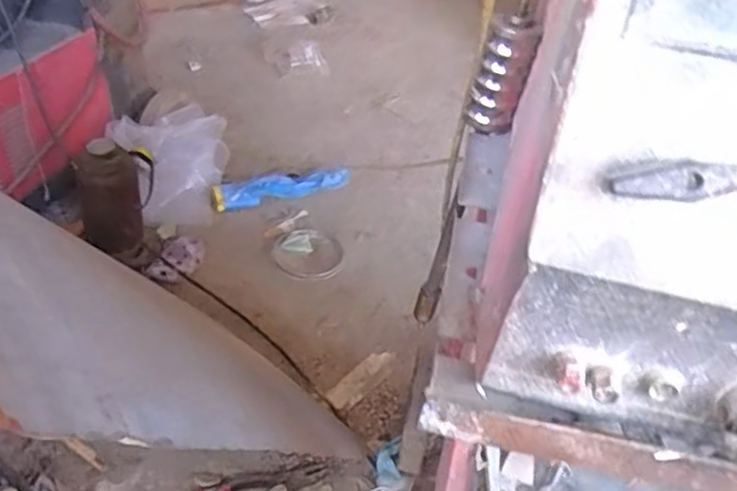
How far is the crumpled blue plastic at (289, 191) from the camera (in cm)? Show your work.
Opposite edges: (212, 201), (349, 173)
True size ≈ 31.3 cm
Size in pixels = √((349 - 212)² + (201 - 173)²) = 140 px
Focal length ≈ 690 px
Depth = focal length × true size / size in pixels = 690 × 31.3 / 140 = 154.3 cm
